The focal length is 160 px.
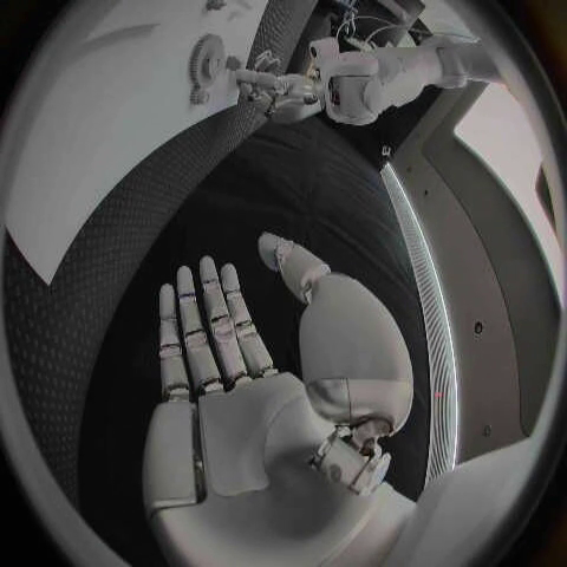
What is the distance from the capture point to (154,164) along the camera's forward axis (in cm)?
13.8

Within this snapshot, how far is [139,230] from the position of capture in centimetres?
16.5

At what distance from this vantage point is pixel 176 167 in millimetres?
187
